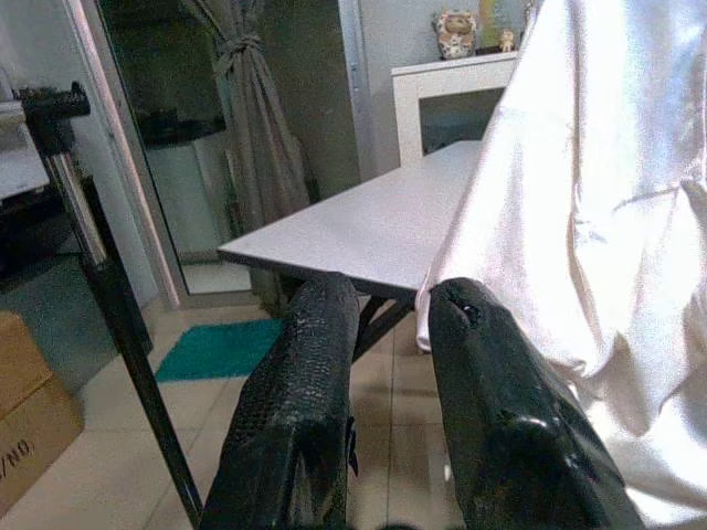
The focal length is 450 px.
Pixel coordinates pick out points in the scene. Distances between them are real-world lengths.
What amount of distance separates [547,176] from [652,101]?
0.07 metres

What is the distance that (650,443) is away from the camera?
0.882ft

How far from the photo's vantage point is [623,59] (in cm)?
26.8

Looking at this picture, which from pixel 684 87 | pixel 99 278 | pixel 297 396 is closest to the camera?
pixel 297 396

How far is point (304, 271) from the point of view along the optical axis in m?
0.47

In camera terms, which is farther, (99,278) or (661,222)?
(99,278)

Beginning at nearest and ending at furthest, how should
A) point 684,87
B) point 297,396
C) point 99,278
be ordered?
point 297,396 < point 684,87 < point 99,278

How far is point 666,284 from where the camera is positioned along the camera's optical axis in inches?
10.25

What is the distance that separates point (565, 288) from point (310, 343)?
0.25m

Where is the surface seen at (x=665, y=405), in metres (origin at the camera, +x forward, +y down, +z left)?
(0.268, 0.083, -0.185)

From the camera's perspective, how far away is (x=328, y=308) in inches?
3.12

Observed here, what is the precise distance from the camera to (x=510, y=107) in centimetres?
29.8

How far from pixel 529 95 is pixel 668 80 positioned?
0.08 m

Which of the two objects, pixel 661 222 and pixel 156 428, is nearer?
pixel 661 222

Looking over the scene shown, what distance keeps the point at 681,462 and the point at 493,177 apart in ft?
0.67

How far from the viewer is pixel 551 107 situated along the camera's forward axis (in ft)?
0.94

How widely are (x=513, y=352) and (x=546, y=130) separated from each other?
0.859 ft

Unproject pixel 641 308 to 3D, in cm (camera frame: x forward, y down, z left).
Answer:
(26.6, 2.4, -16.9)

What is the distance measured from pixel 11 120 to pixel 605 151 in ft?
1.55

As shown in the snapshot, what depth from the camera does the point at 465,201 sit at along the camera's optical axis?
31.5cm

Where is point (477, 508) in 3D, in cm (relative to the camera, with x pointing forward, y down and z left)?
(6.6, 3.6, -1.8)

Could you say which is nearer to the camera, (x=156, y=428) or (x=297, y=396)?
(x=297, y=396)

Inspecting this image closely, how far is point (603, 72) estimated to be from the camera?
0.890 ft
